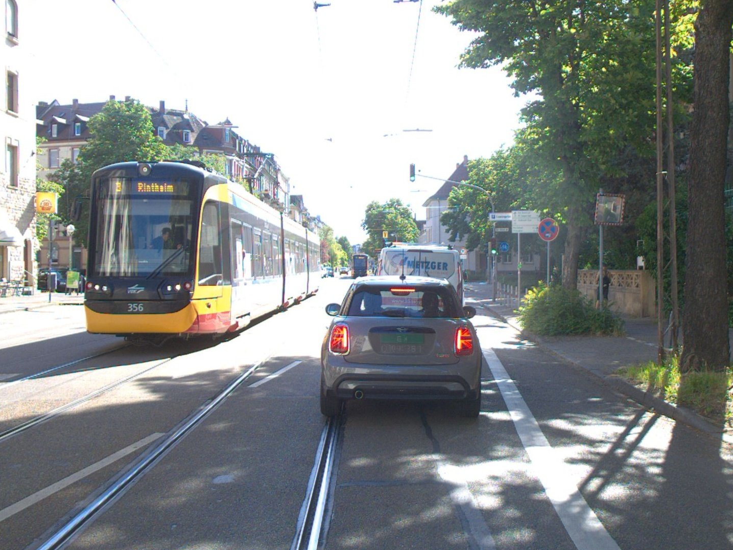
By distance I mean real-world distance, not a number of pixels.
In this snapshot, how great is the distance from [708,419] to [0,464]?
6919 millimetres

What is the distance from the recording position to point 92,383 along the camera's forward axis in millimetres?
11436

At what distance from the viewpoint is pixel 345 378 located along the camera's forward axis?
27.2 feet

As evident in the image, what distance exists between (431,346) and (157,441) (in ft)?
8.86

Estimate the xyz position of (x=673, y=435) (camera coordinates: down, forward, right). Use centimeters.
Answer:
(152, 805, 305)

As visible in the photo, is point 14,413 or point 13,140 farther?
point 13,140

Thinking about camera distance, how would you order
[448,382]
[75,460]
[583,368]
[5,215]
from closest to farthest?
[75,460] → [448,382] → [583,368] → [5,215]

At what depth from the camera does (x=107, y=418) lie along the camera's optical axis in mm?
8528

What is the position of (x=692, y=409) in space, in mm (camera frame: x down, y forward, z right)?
(1455, 9148, 3691)

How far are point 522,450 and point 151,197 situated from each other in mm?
11046

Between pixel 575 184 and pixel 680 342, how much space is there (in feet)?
28.4

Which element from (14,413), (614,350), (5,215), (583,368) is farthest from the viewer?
(5,215)

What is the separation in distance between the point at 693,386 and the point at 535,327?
10409 mm

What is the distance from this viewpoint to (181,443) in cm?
740

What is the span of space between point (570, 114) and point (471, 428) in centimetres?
1332

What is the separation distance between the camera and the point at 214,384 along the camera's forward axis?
36.4ft

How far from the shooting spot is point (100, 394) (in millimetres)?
10406

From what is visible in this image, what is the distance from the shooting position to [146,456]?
22.8 feet

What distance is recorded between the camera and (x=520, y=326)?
78.6 feet

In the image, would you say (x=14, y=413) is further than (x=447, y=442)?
Yes

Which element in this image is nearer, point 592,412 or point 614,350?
point 592,412

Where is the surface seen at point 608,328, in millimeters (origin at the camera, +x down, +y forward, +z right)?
(1221, 19300, 5732)

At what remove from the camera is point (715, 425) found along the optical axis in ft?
28.1
